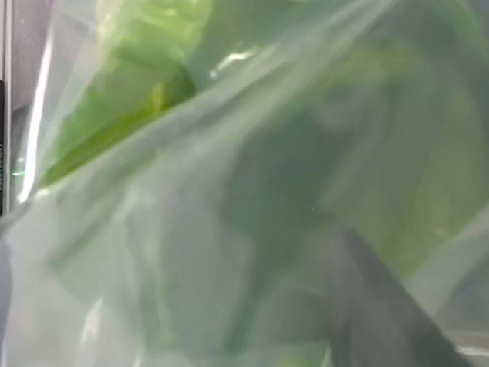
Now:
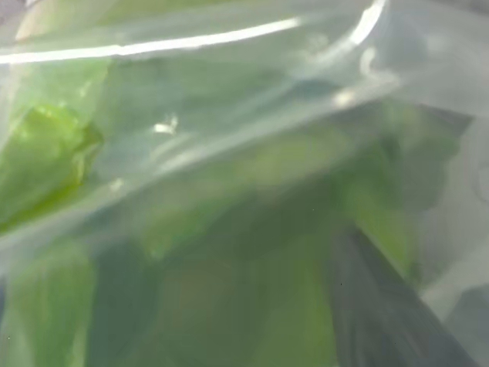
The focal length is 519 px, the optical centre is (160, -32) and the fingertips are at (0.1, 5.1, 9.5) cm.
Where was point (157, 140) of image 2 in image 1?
[235, 65]
